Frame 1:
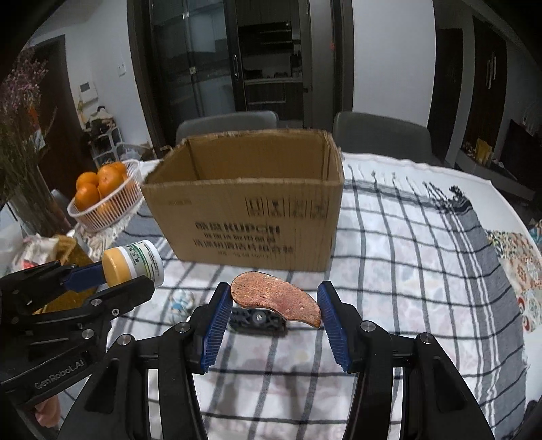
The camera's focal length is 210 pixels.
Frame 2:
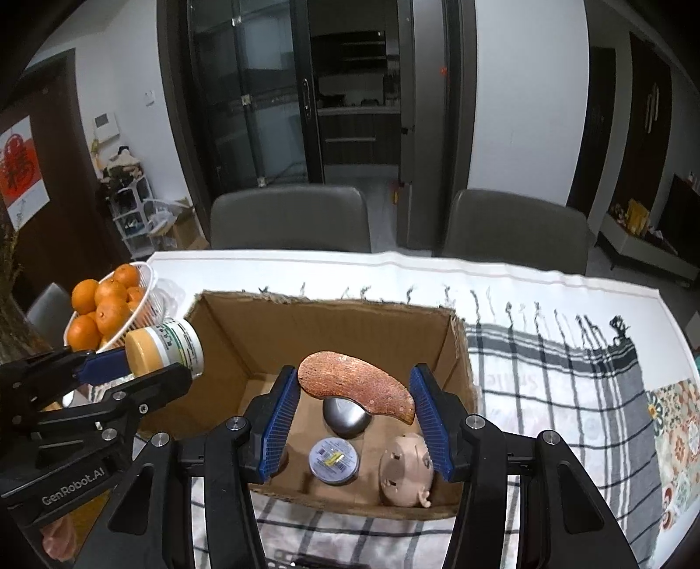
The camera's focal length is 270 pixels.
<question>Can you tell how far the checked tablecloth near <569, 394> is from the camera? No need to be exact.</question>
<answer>Roughly 269 millimeters from the viewpoint.</answer>
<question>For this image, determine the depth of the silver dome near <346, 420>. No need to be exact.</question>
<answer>About 259 millimeters from the camera.</answer>
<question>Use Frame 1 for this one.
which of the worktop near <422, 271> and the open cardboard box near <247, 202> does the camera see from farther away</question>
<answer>Farther: the worktop</answer>
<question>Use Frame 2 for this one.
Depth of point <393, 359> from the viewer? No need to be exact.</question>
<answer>251 millimeters.</answer>
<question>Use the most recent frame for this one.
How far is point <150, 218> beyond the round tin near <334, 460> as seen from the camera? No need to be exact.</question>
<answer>Estimated 1040 millimeters.</answer>
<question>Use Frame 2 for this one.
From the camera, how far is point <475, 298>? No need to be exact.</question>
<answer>I'd say 411 millimeters.</answer>
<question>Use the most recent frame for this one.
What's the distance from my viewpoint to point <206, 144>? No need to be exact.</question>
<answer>The camera is 1216 millimeters from point <206, 144>.</answer>
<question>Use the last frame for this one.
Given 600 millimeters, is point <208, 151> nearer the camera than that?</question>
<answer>Nope</answer>
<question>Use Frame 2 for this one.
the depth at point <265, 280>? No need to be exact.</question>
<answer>About 473 millimeters.</answer>
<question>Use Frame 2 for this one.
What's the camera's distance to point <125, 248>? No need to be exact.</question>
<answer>Roughly 1363 millimeters.</answer>
